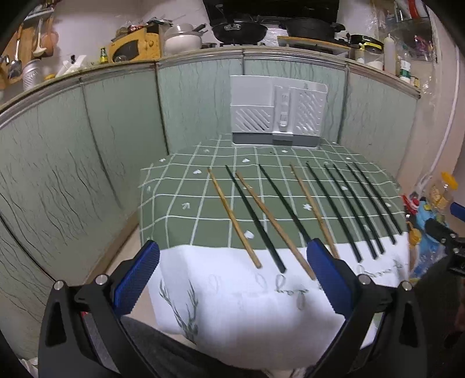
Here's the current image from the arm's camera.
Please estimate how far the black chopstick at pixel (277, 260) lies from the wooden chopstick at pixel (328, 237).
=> Approx. 8.2 centimeters
